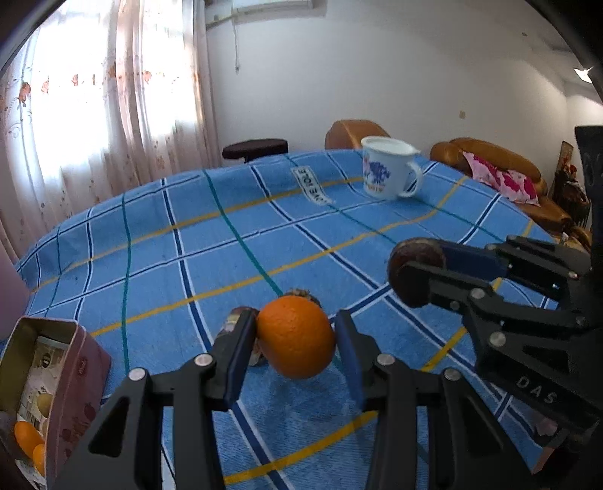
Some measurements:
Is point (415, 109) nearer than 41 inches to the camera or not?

Nope.

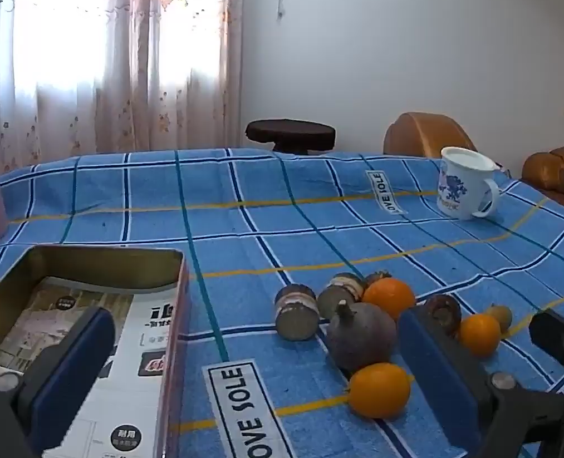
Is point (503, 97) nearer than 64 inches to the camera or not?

Nope.

